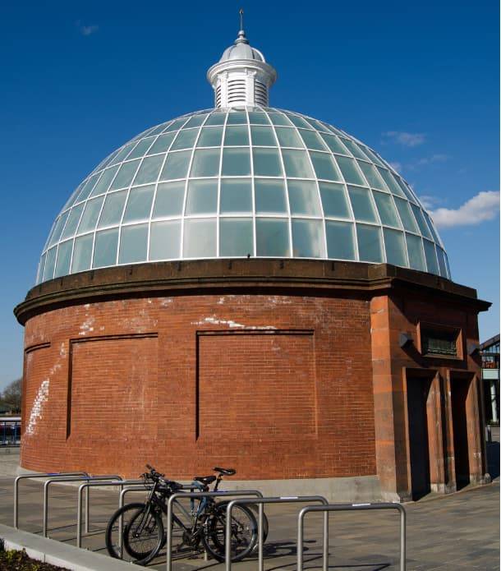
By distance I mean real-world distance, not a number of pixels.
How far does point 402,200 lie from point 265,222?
518 centimetres

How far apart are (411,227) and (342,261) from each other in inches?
169

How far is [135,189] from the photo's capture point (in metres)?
18.5

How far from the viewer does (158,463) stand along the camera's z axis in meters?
15.3

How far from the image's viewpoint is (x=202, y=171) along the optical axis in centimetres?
1800

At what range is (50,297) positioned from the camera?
17812 mm

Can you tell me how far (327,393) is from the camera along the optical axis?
50.8 feet

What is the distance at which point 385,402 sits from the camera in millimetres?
15594

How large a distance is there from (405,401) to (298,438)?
109 inches

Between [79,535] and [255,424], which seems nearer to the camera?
[79,535]

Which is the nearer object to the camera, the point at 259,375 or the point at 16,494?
the point at 16,494

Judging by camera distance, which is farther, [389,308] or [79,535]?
[389,308]

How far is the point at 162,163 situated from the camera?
18875 mm

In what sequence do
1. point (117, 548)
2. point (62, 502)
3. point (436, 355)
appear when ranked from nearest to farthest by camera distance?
point (117, 548)
point (62, 502)
point (436, 355)

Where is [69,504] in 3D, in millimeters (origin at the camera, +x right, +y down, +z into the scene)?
(-3930, 4740, 14242)

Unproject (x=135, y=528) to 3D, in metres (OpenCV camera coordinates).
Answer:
(-1.51, 3.18, 8.59)

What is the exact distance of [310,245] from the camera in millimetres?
16938

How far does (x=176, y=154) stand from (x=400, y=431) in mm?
9786

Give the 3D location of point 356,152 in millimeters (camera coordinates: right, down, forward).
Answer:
(3317, -4149, 20469)

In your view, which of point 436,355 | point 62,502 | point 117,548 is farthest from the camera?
point 436,355

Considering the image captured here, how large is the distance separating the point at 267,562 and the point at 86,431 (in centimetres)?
918

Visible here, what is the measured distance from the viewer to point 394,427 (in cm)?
1540

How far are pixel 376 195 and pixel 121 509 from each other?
1295 centimetres
